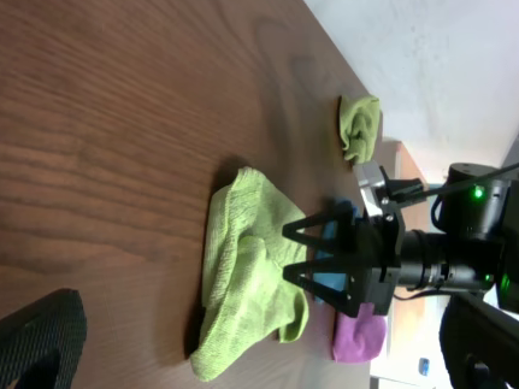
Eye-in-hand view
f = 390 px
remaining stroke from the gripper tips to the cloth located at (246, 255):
0.22 meters
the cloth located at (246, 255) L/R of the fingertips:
Left
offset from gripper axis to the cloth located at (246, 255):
Left: 0.01 meters, down: 0.16 meters
